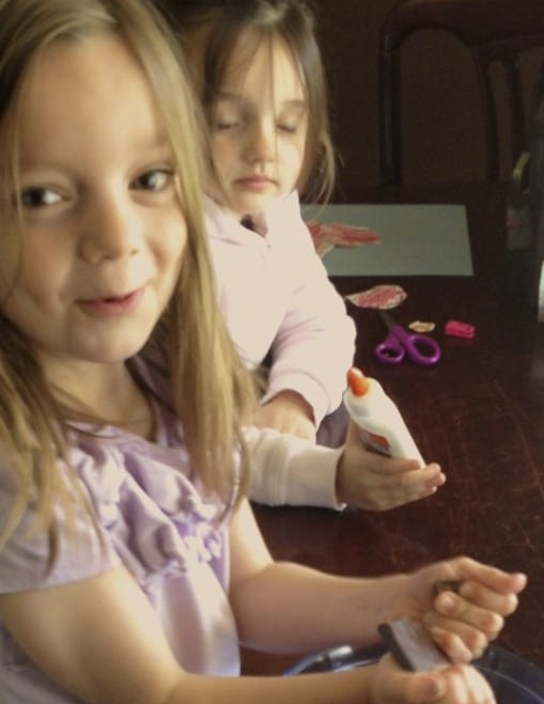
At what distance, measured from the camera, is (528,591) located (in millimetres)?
977

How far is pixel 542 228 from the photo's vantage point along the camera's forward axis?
4.74ft

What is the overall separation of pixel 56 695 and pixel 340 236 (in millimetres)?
982

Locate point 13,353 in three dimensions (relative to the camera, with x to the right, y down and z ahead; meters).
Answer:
(-0.16, 0.00, 0.78)

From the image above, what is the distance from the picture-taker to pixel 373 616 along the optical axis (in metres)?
0.90

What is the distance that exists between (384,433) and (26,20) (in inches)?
18.9

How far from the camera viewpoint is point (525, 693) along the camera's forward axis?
83 centimetres

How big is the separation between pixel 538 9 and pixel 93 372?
1.50 metres

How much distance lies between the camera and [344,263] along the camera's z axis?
1614mm

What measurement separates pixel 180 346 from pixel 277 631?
226 mm

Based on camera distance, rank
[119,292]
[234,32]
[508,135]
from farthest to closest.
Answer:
[508,135] → [234,32] → [119,292]

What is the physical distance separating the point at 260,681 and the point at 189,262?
0.30 meters

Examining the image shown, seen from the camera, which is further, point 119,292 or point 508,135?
point 508,135

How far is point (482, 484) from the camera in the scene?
3.73 feet

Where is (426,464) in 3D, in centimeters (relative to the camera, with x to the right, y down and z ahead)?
(14, 10, 116)

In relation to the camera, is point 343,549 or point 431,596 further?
point 343,549

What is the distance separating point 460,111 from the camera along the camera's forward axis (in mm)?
3079

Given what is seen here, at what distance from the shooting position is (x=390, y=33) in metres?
2.08

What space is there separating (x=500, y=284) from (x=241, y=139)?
41 cm

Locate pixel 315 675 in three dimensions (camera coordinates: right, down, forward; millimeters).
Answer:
(26, 194, 739)

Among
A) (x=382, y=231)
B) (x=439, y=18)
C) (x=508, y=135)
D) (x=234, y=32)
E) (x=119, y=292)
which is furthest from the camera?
(x=508, y=135)

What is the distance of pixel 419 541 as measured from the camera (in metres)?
1.06

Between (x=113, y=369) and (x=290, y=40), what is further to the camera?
(x=290, y=40)
